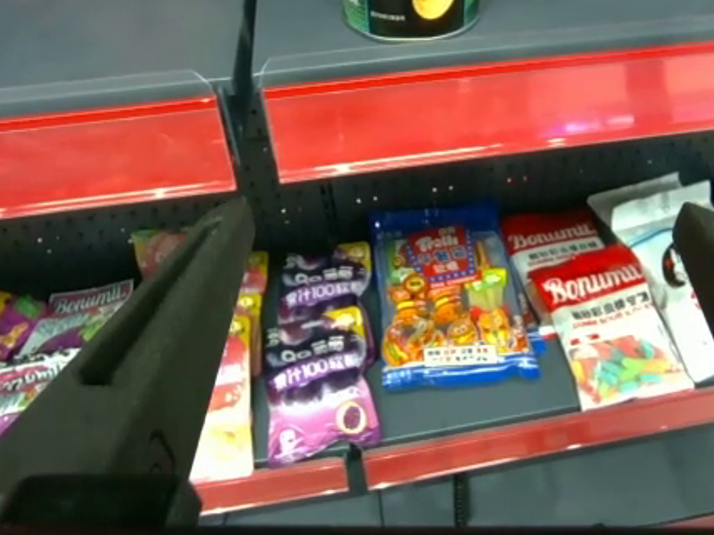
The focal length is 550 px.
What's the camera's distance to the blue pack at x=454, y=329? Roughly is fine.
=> The blue pack at x=454, y=329 sits about 0.58 m away.
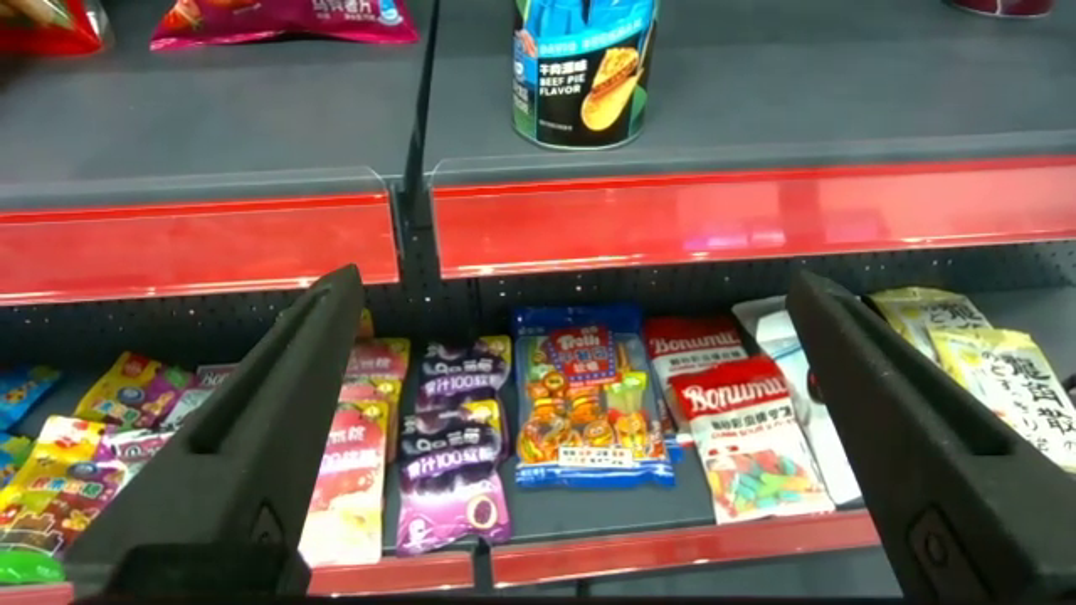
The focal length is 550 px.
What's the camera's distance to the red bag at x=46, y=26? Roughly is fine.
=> The red bag at x=46, y=26 sits about 0.35 m away.
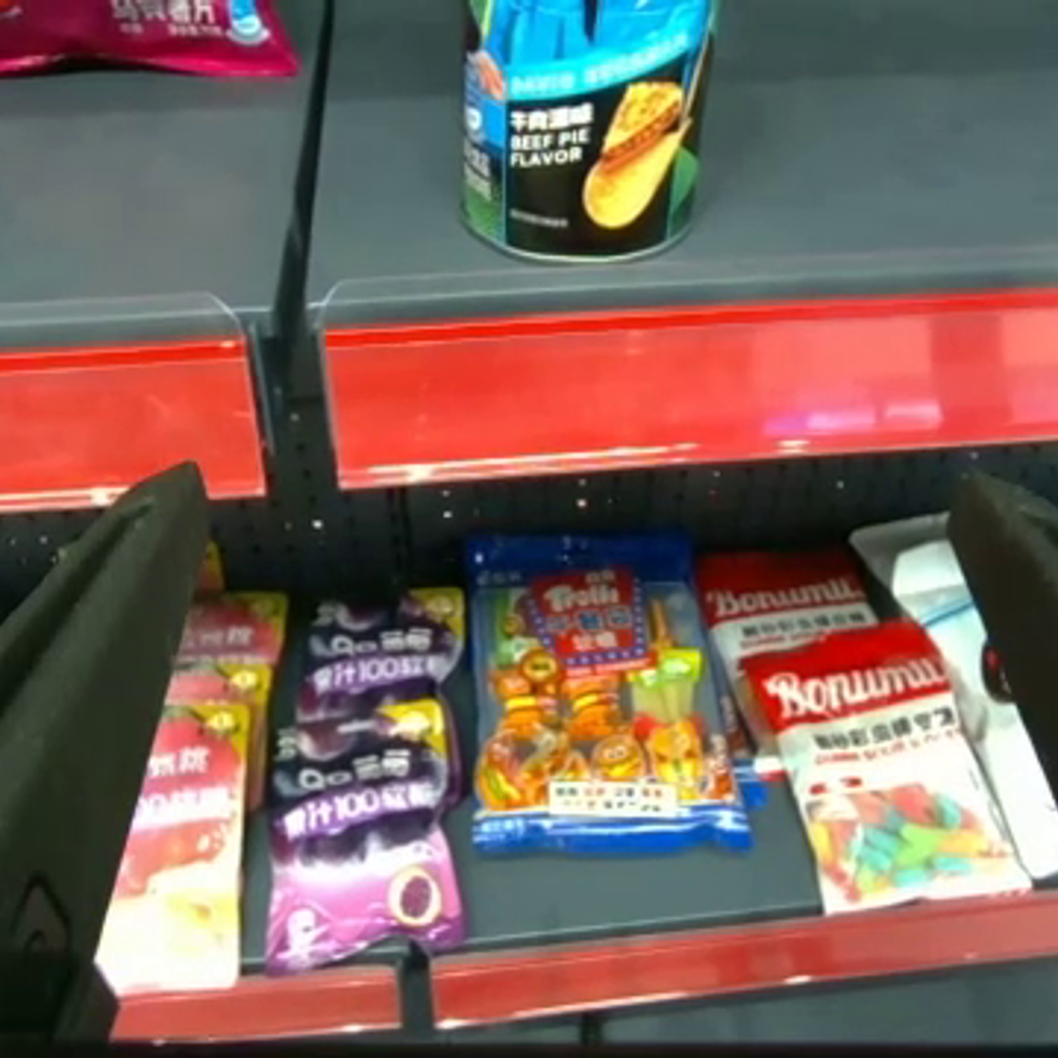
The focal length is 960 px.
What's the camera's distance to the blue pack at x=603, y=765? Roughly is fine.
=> The blue pack at x=603, y=765 sits about 0.58 m away.
